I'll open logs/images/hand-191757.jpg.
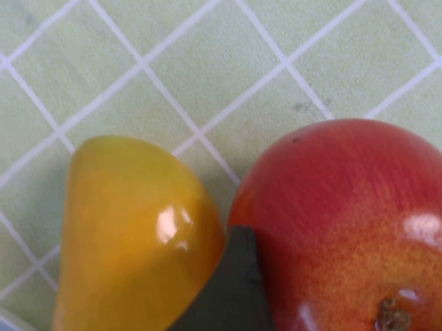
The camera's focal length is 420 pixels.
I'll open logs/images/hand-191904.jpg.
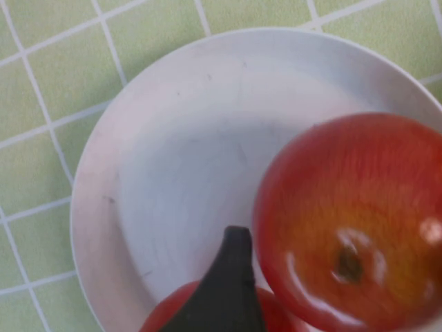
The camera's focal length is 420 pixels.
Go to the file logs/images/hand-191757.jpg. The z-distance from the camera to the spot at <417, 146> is 106mm.
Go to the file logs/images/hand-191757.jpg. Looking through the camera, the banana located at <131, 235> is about 136mm away.
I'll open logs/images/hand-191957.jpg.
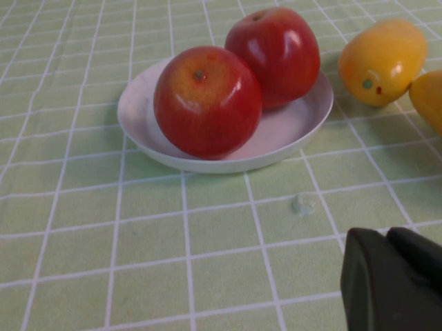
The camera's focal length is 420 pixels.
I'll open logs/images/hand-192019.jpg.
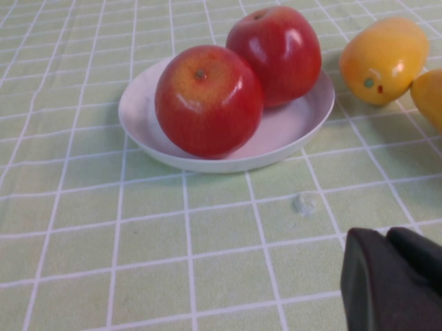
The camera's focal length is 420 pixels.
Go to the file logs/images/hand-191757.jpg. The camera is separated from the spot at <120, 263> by 135mm.
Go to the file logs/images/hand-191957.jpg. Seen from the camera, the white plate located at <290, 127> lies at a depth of 350mm.
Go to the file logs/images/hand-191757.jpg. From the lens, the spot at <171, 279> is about 137mm away.
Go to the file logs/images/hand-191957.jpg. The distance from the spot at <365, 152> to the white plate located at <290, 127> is 63mm.
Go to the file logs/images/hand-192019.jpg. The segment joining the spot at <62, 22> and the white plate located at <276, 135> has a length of 393mm.
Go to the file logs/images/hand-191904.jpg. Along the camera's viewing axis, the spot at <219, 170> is 206mm out.
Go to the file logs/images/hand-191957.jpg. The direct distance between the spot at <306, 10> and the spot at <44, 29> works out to 347mm.
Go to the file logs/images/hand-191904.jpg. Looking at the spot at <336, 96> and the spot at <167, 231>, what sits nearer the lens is the spot at <336, 96>.
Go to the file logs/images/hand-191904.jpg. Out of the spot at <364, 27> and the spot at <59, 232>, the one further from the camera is the spot at <59, 232>.
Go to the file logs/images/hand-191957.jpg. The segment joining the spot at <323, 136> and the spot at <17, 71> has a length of 356mm.
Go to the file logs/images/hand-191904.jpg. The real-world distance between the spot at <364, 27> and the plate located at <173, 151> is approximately 105mm.
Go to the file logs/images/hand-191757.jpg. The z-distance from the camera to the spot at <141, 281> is 135mm.
